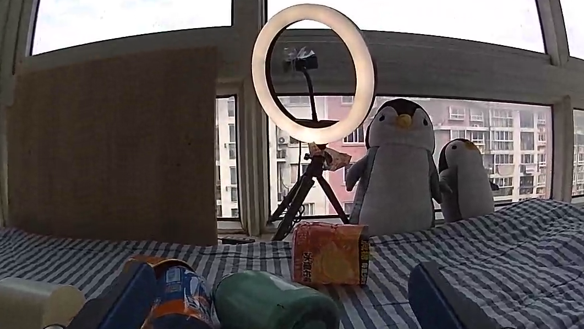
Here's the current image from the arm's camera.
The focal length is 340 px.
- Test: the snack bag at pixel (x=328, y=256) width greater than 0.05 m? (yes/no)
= Yes
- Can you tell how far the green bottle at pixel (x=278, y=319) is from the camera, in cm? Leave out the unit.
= 24
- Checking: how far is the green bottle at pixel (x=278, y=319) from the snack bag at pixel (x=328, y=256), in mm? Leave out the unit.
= 176
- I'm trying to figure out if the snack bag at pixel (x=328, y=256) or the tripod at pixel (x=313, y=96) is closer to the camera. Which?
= snack bag
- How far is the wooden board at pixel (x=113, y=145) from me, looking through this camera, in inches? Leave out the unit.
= 26
